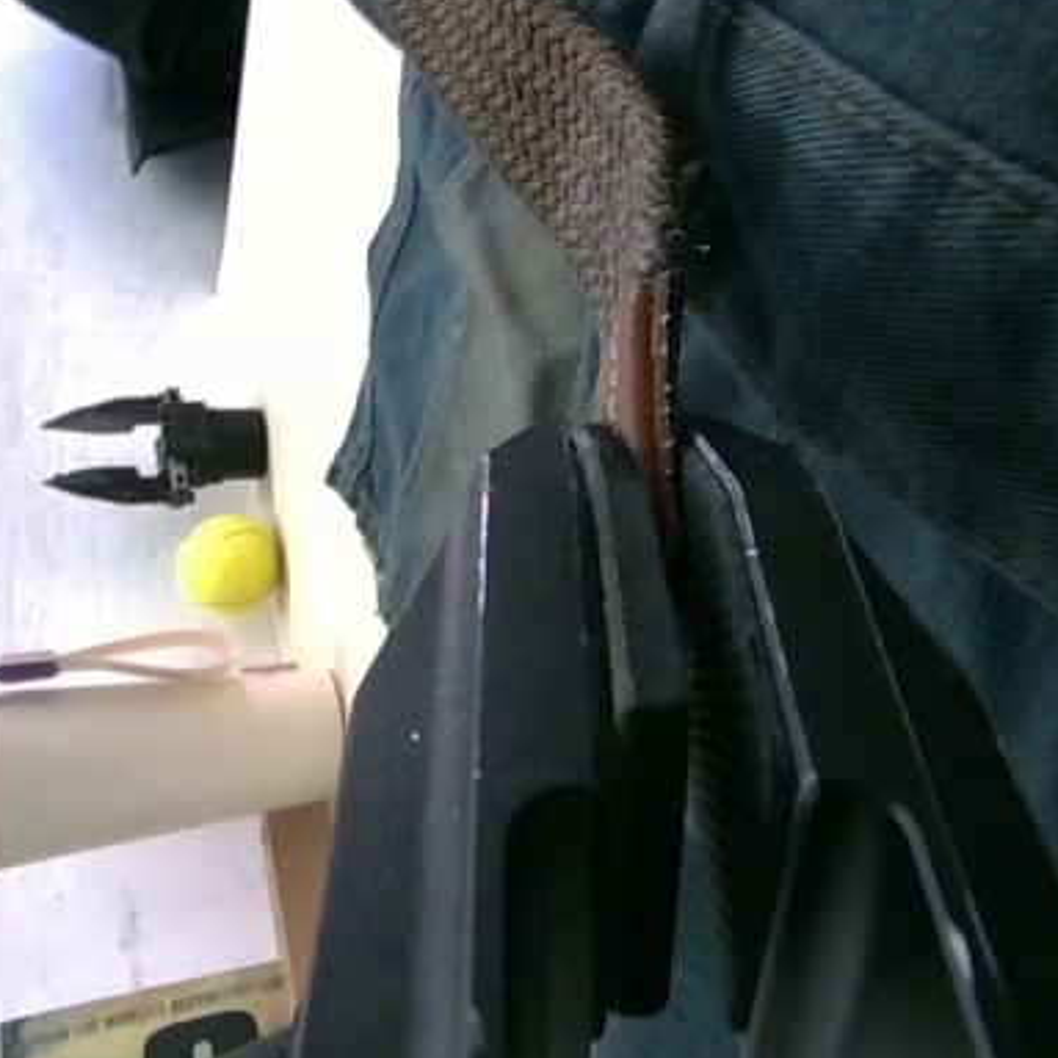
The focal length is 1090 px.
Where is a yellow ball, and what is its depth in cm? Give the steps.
Location: (227, 562)
Endpoints: (178, 562), (277, 562)
Size in pixels = 277 − 178 = 99 px
Physical size ≈ 6.3 cm
Depth = focal length × physical size ÷ size in pixels = 1090 × 6.3 ÷ 99 = 69.4 cm
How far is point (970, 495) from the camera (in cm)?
10.3
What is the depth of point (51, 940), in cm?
58.6
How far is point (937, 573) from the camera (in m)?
0.108
